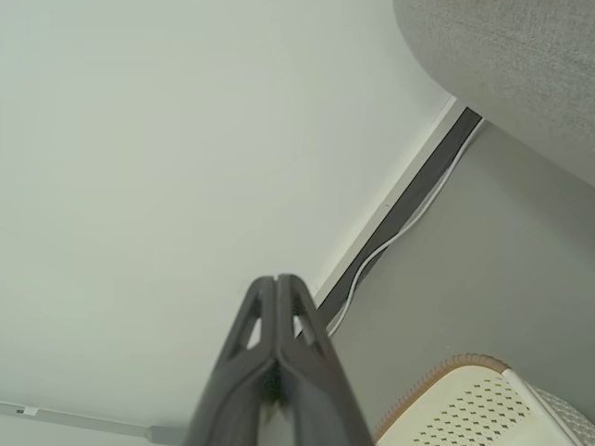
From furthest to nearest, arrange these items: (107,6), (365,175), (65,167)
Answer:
(365,175)
(65,167)
(107,6)

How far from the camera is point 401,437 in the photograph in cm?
48.1

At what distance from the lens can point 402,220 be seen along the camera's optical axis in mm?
752

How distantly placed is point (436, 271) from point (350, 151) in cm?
21.2

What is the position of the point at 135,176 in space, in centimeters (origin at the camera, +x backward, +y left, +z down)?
(-63.4, 22.6, -6.6)

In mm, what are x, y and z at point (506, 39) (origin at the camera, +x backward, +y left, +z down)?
(-285, -123, -108)

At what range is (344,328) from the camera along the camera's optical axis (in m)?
0.80

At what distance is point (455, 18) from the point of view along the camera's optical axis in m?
0.34

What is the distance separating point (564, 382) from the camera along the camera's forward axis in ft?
1.53

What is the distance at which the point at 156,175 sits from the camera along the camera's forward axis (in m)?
0.64

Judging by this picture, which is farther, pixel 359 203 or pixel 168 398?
pixel 168 398

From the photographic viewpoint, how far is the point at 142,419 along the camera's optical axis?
870 mm

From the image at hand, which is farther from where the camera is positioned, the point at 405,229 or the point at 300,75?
the point at 405,229

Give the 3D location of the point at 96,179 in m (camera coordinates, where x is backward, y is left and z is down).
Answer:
(-0.625, 0.279, -0.060)

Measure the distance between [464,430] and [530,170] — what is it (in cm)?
32.1

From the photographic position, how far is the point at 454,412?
1.541 feet

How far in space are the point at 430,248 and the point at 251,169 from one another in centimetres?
28.6

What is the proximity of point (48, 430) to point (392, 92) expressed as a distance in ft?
2.60

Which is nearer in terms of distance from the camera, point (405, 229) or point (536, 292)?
point (536, 292)

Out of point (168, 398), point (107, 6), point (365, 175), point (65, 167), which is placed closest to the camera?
point (107, 6)

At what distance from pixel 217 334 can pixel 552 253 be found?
0.55 metres

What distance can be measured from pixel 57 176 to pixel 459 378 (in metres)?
0.55

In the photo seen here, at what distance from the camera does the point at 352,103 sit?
2.124 feet
